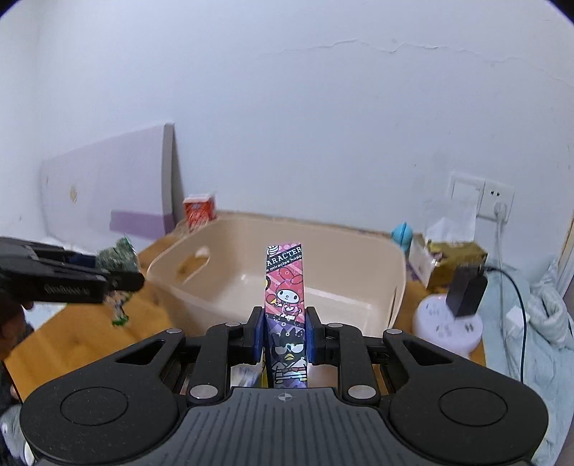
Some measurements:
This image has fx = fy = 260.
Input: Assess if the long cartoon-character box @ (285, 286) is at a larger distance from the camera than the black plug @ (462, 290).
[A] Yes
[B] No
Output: B
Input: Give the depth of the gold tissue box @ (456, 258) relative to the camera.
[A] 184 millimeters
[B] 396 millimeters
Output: B
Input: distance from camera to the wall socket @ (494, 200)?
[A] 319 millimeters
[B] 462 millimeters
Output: B
